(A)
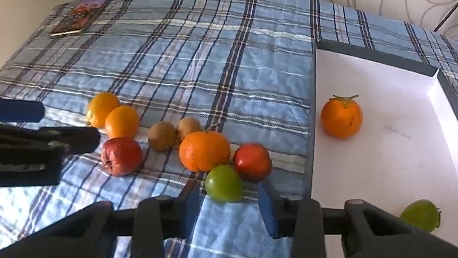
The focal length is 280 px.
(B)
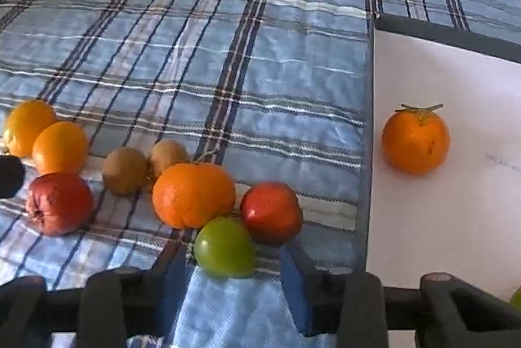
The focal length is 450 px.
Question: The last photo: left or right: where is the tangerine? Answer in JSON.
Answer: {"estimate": "right"}

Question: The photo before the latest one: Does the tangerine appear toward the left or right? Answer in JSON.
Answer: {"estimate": "right"}

